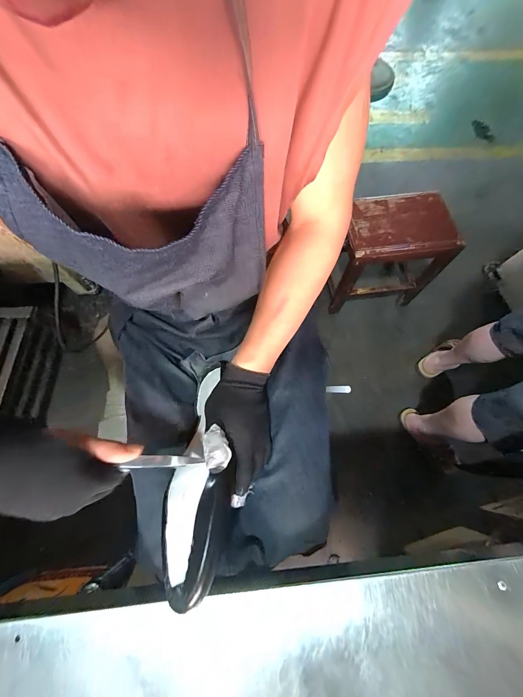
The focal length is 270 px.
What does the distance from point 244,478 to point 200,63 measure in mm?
354

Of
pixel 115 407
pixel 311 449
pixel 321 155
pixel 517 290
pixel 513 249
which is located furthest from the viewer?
pixel 513 249

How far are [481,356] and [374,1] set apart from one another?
0.92 meters

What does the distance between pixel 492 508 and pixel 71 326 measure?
5.574 feet

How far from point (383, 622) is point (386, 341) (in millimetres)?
1088

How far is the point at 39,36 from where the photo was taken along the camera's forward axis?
0.14 metres

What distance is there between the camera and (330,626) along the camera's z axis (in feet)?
0.95

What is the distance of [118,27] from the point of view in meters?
0.14

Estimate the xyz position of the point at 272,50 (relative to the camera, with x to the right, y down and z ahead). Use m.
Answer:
(0.007, -0.188, 0.170)

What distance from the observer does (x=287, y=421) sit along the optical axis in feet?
1.26

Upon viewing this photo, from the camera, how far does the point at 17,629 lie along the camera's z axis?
11.33 inches

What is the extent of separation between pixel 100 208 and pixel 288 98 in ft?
0.54

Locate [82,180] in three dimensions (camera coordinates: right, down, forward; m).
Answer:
(-0.128, -0.120, 0.191)

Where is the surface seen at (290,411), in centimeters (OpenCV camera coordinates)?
(4.2, 9.1, 38.7)

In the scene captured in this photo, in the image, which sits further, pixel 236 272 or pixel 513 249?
pixel 513 249

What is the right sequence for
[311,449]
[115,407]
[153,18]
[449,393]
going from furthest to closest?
[449,393]
[115,407]
[311,449]
[153,18]

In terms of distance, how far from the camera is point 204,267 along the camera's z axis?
0.26 m

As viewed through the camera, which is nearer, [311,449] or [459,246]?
[311,449]

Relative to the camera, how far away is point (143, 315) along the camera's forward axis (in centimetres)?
42.6

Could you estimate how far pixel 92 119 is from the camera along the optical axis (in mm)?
166

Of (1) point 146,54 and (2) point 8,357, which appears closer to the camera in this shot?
(1) point 146,54

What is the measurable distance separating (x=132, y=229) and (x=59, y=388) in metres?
1.14

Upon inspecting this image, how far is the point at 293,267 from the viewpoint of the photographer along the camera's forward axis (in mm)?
318
